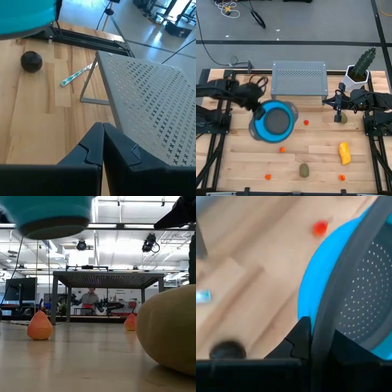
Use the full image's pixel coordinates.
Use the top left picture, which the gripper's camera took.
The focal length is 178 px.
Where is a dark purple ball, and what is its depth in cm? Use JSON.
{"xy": [31, 61], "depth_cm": 46.9}
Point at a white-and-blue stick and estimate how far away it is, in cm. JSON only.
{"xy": [75, 74], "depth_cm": 53.8}
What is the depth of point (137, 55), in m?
2.699
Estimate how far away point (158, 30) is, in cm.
381.9
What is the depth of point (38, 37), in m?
0.609
